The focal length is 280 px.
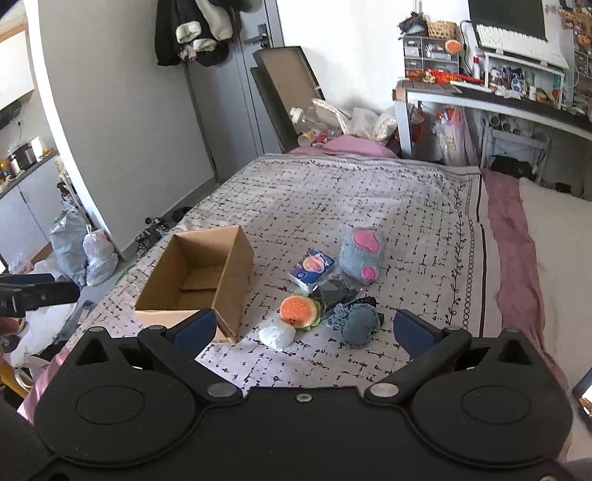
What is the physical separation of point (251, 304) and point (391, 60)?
1.15m

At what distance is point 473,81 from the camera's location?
744 mm

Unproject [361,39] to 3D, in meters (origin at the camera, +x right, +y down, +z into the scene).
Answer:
(0.257, -0.919, 0.969)

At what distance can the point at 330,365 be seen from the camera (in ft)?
1.16

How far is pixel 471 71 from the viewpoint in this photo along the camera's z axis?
0.77 metres

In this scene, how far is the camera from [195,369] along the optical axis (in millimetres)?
62

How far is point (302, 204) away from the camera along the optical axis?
27.53 inches

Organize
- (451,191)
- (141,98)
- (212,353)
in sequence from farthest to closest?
(141,98) > (451,191) > (212,353)

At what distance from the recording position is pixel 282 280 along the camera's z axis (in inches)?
19.57

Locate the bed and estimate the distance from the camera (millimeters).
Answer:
(370, 192), 671 millimeters

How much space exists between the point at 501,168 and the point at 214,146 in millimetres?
1761

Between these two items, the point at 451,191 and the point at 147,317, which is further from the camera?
the point at 451,191

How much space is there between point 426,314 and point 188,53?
1638 mm

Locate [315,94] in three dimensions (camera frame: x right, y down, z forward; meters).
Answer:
(0.060, -0.749, 1.243)

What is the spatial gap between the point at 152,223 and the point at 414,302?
1.55 metres

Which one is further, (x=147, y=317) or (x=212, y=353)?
(x=212, y=353)

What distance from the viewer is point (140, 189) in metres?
1.43

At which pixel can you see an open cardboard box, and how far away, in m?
[200,281], 0.527 m

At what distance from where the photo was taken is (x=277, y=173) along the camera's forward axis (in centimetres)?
84.2
